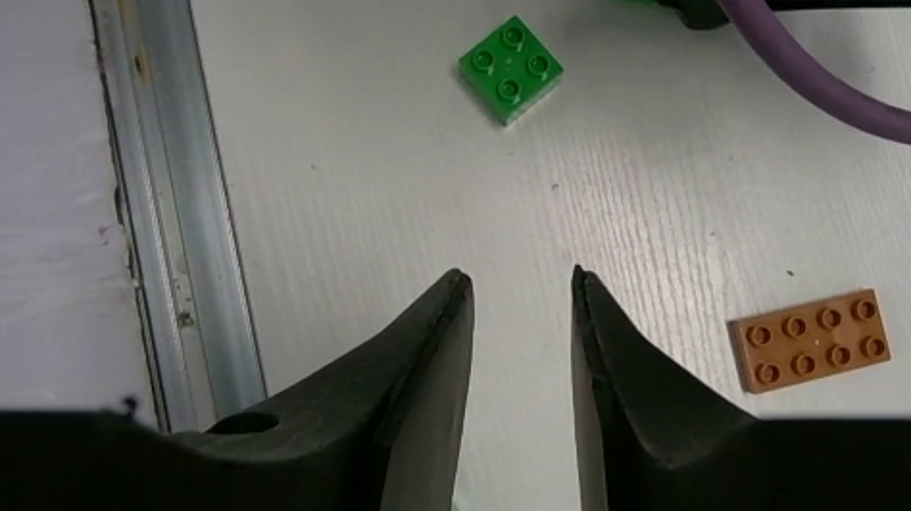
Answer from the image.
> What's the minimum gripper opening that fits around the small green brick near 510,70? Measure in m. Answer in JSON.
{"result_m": 0.034}
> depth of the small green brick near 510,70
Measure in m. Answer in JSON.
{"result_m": 0.313}
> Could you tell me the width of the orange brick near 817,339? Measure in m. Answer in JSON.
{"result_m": 0.030}
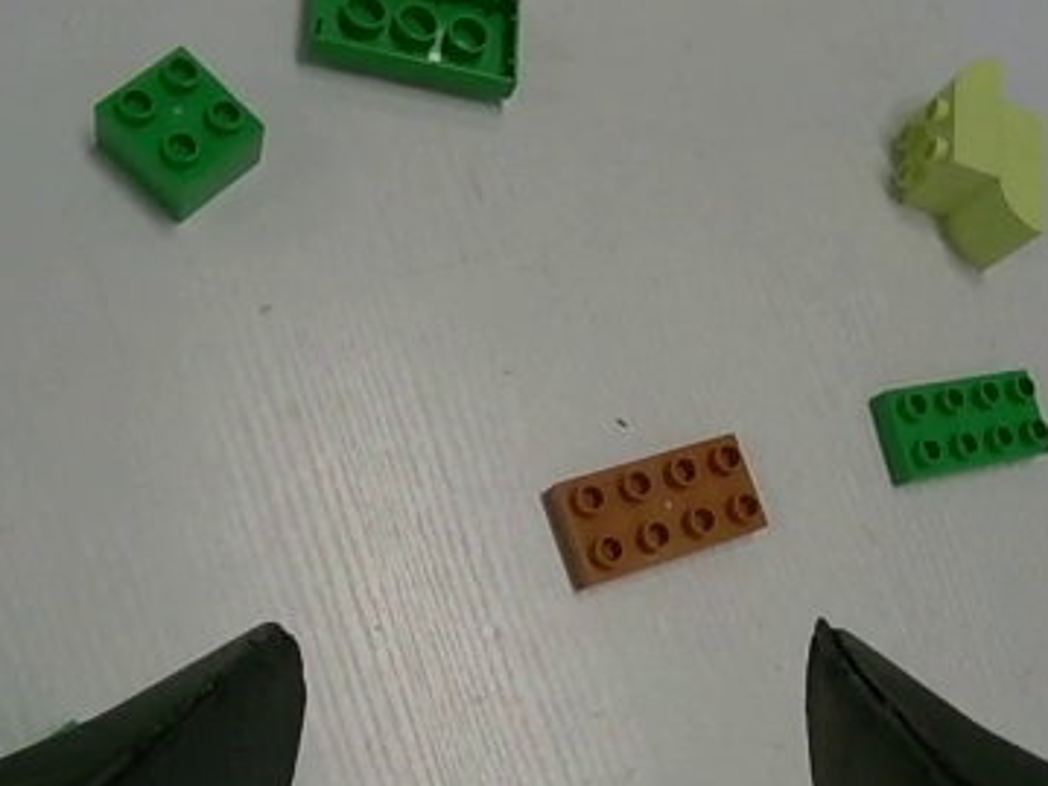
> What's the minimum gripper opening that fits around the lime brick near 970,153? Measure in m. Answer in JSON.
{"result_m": 0.058}
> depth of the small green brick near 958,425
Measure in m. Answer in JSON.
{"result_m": 0.392}
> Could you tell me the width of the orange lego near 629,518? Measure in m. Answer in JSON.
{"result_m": 0.030}
